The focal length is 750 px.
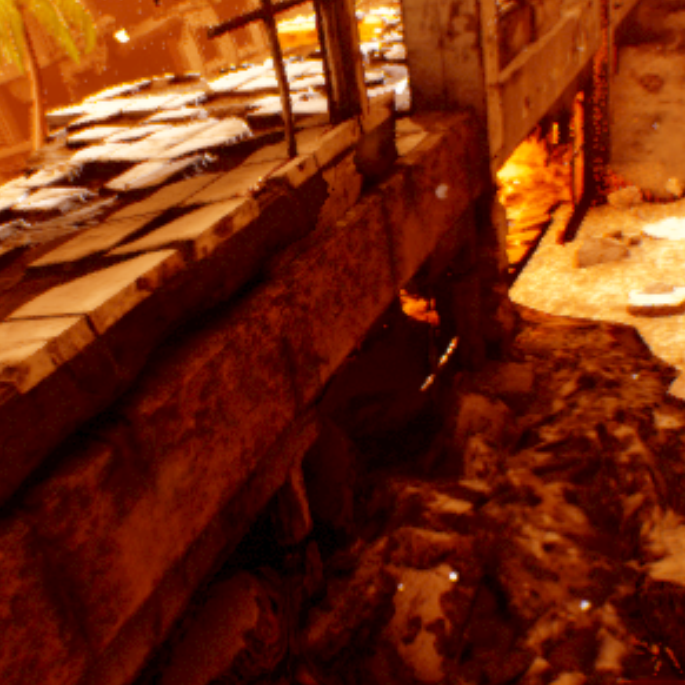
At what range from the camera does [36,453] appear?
7.84 feet

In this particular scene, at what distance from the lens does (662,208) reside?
984 cm

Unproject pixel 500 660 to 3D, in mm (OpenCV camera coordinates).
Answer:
(846, 1734, 4392)

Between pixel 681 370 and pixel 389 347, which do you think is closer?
pixel 681 370

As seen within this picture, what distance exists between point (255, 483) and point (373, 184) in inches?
75.5

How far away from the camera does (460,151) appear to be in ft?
17.8

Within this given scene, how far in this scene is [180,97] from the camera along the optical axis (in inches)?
306

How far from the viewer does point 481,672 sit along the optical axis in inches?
172

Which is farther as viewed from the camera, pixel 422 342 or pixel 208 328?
pixel 422 342

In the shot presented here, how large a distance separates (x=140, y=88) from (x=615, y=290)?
5.97 meters

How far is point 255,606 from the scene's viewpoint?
12.5 feet

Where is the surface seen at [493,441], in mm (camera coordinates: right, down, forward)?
(1117, 727, 5916)

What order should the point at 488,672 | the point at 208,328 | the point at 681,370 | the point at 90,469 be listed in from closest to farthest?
the point at 90,469 < the point at 208,328 < the point at 488,672 < the point at 681,370

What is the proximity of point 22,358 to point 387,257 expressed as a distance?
101 inches

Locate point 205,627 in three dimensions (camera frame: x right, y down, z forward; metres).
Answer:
(-0.69, 1.39, 3.80)

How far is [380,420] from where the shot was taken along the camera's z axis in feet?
21.7

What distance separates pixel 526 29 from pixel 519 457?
4021mm

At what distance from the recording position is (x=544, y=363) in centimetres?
676

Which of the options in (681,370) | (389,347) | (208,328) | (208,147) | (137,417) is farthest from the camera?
(389,347)

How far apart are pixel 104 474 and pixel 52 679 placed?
26.4 inches

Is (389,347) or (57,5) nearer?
(389,347)

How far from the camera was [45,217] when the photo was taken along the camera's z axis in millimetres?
5133

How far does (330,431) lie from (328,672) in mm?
1484
